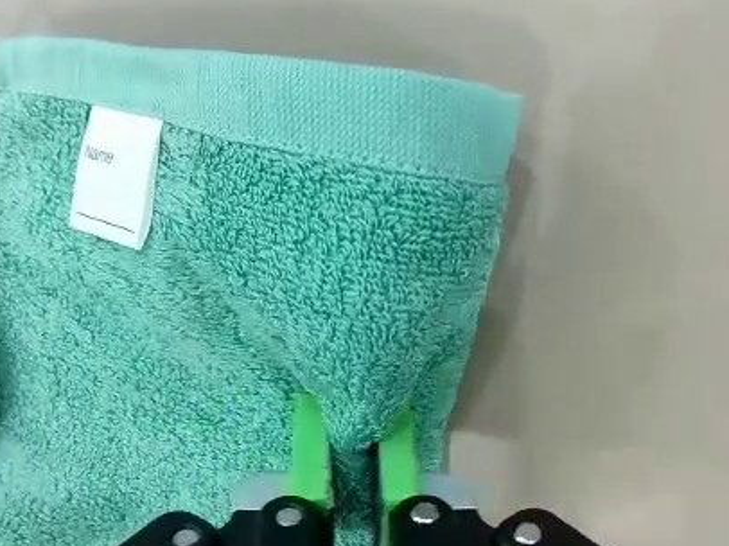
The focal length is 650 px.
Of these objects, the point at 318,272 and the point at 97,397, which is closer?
the point at 318,272

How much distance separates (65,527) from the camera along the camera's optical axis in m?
0.17

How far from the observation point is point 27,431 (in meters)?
0.17

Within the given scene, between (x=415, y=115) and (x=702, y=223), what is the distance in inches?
2.98

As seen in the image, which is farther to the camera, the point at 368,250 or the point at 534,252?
the point at 534,252

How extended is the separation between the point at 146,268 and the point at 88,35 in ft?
0.31

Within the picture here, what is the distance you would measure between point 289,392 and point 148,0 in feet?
0.41

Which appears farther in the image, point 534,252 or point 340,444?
point 534,252

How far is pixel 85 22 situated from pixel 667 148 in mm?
177

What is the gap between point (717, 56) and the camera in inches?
5.24

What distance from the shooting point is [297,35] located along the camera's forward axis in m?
0.17

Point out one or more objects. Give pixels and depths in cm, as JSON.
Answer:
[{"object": "white label", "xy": [119, 176], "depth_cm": 14.2}]

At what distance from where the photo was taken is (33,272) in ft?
0.53

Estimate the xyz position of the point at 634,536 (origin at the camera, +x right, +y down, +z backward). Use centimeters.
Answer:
(7.1, 6.9, -15.2)

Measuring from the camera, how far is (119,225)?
0.472 feet

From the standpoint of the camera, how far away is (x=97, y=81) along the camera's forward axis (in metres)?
0.14

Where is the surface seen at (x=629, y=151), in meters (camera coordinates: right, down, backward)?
(0.062, -0.028, -0.143)

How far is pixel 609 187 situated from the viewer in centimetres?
14.6
